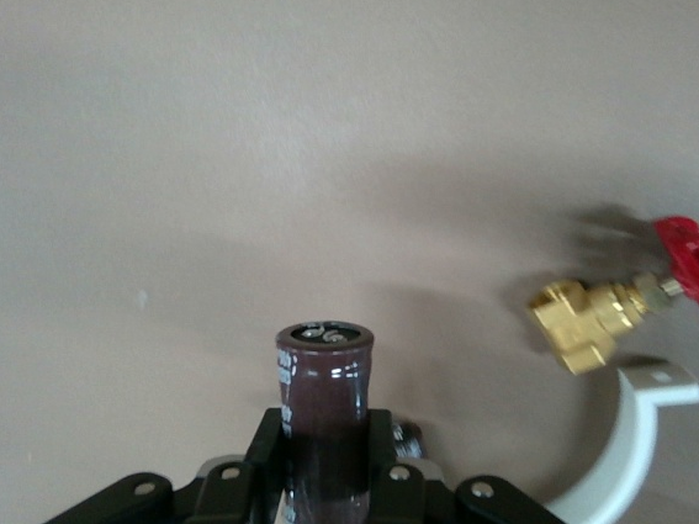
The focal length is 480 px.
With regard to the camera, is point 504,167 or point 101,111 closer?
point 504,167

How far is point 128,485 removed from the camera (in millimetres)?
110

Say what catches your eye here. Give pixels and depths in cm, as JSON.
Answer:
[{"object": "brass valve", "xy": [598, 322], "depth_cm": 19.6}, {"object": "electrolytic capacitor", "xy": [326, 417], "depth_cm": 13.9}]

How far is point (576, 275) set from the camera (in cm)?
21.8

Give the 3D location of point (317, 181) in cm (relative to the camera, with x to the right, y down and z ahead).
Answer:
(-1.5, -3.9, 23.3)

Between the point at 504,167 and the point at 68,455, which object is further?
the point at 68,455

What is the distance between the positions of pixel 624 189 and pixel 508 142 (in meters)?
0.05

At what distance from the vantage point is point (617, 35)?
0.647 feet

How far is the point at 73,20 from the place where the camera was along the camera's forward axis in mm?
240

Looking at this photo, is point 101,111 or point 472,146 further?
point 101,111

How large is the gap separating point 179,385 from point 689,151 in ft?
0.91

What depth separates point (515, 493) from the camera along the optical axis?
107 millimetres

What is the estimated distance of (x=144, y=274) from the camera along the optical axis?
0.26 metres

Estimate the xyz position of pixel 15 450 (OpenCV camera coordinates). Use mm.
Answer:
(-212, 120, 301)

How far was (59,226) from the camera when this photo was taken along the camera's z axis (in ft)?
0.86

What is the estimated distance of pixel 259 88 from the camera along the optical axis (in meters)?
0.23

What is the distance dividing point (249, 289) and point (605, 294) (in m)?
0.17

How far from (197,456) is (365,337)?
0.18 m
